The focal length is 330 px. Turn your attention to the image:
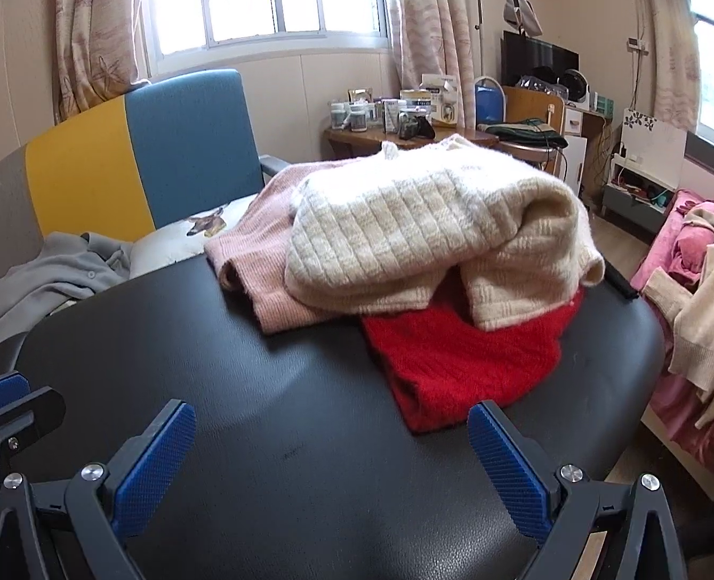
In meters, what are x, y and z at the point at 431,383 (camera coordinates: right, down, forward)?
(0.055, 0.068, 0.232)

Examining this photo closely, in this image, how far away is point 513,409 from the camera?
23.4 centimetres

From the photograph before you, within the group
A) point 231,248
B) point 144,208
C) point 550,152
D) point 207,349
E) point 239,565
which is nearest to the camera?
point 239,565

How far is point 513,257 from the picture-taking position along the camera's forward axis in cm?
25.5

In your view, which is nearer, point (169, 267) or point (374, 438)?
point (374, 438)

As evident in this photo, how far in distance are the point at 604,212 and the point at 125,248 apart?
267.8 cm

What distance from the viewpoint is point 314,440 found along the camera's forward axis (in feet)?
0.750

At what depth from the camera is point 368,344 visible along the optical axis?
0.306 meters

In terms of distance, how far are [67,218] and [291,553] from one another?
1029 millimetres

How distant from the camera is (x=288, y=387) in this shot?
27.2cm

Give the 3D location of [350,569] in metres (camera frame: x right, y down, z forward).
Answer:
(0.000, 0.169, 0.148)

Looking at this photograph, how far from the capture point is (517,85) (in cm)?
147.5

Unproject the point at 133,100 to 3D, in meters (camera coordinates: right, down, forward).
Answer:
(-0.640, -0.578, 0.688)

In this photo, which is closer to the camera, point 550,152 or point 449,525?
point 449,525

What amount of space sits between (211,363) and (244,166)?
789 millimetres

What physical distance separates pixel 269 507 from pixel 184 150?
0.952m

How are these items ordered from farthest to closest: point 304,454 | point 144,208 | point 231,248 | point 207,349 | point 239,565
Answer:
point 144,208
point 231,248
point 207,349
point 304,454
point 239,565

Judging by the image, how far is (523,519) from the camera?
0.211ft

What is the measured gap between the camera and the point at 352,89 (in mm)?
1207

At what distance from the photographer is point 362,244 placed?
290 millimetres

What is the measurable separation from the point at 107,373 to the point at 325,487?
0.906ft

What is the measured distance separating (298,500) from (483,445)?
15.2cm

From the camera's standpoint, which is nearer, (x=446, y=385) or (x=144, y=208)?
(x=446, y=385)
